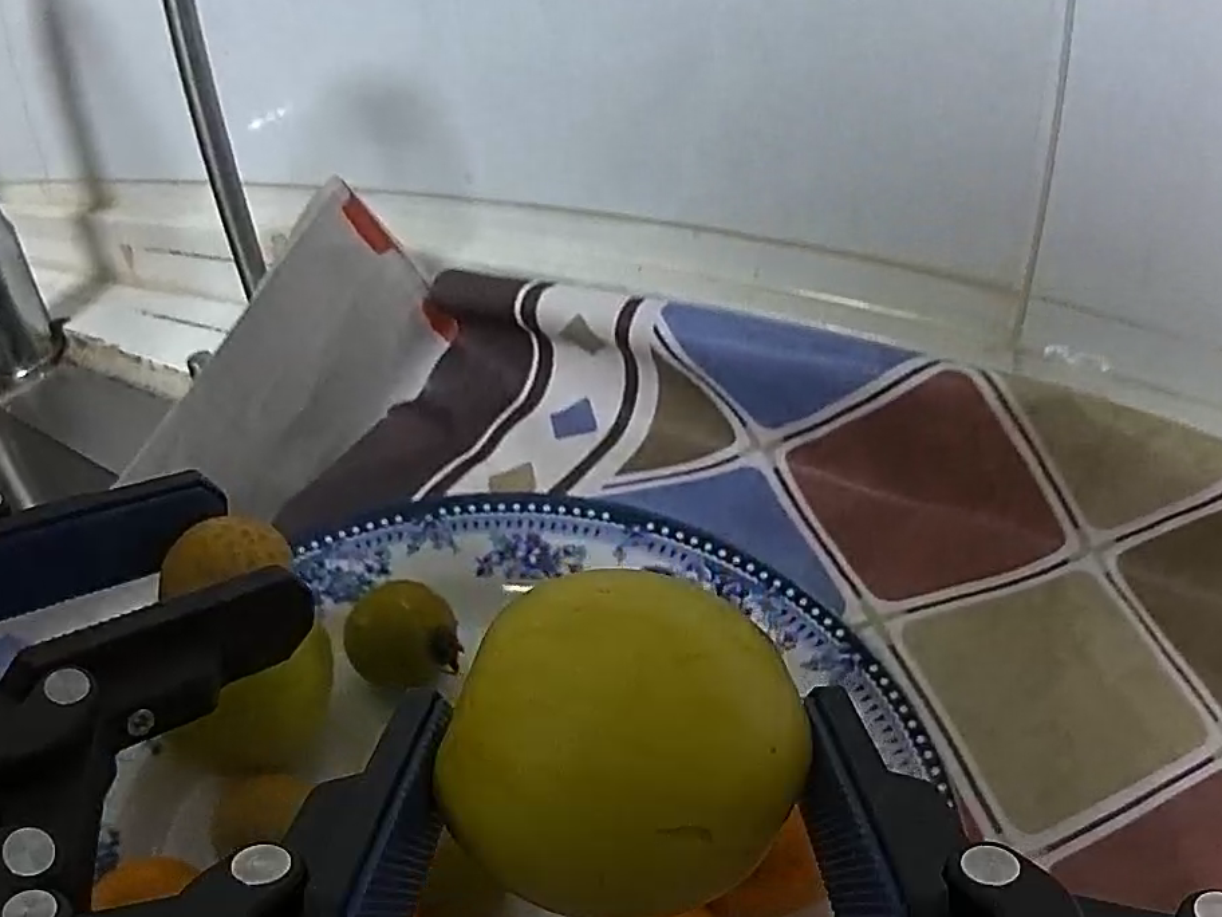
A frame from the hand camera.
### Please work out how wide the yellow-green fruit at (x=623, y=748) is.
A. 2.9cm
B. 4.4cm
B

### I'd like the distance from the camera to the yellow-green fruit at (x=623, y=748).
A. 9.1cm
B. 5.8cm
A

